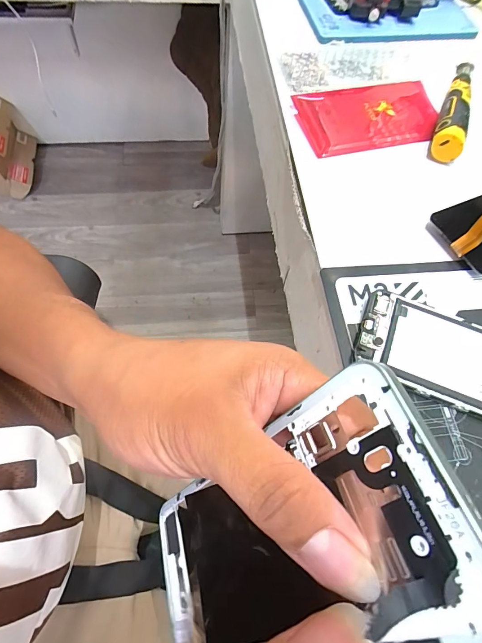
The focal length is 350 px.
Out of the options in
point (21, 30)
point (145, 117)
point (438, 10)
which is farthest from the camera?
point (145, 117)

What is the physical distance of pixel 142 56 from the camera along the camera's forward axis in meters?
1.074

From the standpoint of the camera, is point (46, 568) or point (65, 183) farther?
point (65, 183)

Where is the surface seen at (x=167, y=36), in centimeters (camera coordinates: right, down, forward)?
(-20.8, -79.6, 100.8)

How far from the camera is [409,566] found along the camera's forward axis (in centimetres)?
9.1

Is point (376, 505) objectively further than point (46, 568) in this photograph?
No

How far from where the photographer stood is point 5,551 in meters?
0.209

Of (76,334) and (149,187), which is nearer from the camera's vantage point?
(76,334)

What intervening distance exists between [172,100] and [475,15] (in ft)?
3.157

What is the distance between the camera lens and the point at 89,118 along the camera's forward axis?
127.2 centimetres

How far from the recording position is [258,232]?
1.297 meters

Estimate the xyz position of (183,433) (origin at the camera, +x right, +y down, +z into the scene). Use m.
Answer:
(-0.020, 0.038, 0.114)

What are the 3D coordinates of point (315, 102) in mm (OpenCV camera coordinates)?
(81, -239, 396)

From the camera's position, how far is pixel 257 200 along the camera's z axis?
1.211 m

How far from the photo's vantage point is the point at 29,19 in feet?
2.954

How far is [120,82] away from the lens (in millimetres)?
1162

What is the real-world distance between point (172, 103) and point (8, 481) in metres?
1.324

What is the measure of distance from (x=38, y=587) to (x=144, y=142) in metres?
1.544

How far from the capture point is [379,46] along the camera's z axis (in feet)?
1.468

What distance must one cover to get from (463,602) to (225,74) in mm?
1012

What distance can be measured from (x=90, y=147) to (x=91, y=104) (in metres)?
0.214

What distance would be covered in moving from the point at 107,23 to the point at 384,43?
0.909m

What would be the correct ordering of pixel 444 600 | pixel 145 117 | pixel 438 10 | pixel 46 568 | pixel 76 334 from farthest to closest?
pixel 145 117 → pixel 438 10 → pixel 46 568 → pixel 76 334 → pixel 444 600
